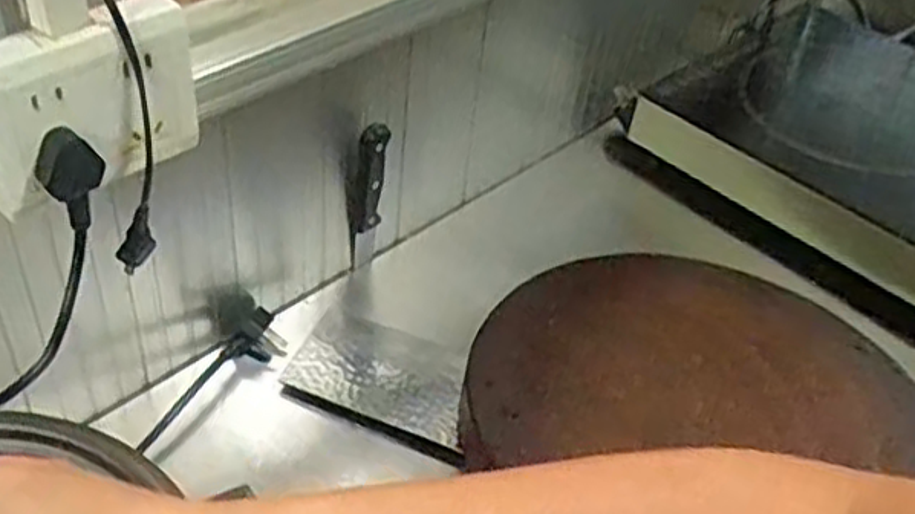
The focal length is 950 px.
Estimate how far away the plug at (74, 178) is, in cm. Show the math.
Endpoints: (39, 149), (90, 220)
Physical size ~ 4.6 cm
Apparent size = sqrt((90 - 39)**2 + (220 - 149)**2) = 87 px
Distance from the camera = focal length * physical size / apparent size = 950 * 4.6 / 87 = 50.2 cm
